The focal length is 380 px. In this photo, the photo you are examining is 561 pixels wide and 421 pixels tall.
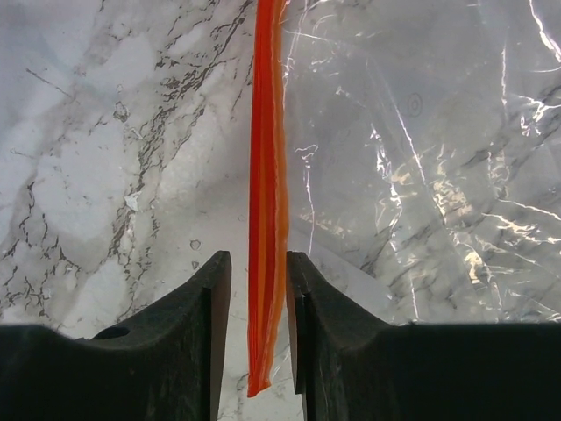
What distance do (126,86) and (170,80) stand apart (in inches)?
0.80

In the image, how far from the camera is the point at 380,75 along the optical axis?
0.530 feet

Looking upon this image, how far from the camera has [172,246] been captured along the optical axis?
194mm

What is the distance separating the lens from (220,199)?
7.24 inches

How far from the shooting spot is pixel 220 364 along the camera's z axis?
4.46 inches

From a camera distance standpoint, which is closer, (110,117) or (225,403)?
(110,117)

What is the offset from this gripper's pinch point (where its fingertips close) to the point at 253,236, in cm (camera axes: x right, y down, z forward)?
(-0.4, -0.7, 2.6)

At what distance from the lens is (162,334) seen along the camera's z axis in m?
0.070

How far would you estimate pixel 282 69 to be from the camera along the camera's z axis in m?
0.162

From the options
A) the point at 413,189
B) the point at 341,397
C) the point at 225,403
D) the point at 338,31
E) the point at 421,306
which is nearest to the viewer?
the point at 341,397

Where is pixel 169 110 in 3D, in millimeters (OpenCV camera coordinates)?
(-50, -45, 170)

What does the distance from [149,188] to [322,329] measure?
134 mm

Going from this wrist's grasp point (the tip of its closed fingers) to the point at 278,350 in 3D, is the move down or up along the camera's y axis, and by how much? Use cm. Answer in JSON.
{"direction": "down", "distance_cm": 6.0}

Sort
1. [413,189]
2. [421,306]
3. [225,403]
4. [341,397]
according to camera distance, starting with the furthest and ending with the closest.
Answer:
[225,403]
[421,306]
[413,189]
[341,397]

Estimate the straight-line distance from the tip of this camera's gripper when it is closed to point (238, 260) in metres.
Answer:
0.048

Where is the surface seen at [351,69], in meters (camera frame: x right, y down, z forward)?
(0.030, -0.060, 0.161)

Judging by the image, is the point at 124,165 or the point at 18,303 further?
the point at 18,303

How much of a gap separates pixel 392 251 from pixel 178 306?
0.420 ft

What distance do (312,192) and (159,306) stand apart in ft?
0.345

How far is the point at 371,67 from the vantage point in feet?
0.527

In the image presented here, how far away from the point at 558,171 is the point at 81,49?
21.9 cm

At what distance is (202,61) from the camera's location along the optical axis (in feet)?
0.533

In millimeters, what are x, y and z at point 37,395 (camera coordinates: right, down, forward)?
(-21, 16, 33)

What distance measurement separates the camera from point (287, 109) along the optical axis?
16.8cm

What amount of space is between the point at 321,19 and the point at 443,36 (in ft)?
0.166

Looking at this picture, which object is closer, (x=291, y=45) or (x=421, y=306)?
(x=291, y=45)

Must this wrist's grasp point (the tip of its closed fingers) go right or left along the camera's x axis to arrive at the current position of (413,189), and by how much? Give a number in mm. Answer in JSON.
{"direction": "right", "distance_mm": 70}
